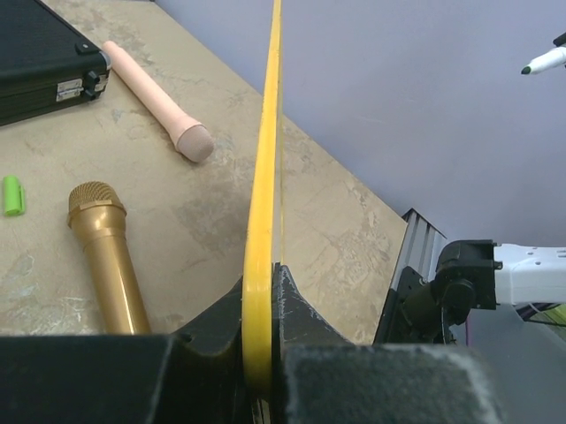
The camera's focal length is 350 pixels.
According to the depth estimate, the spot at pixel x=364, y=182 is 749 mm from the camera.
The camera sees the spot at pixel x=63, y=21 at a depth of 414 mm.
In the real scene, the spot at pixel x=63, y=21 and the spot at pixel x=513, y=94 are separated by 672 mm, point to point.
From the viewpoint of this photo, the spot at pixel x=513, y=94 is 573 mm away.
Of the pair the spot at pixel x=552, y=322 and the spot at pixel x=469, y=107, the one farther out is the spot at pixel x=552, y=322.
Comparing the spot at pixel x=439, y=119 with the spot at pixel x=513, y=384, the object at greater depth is the spot at pixel x=439, y=119.
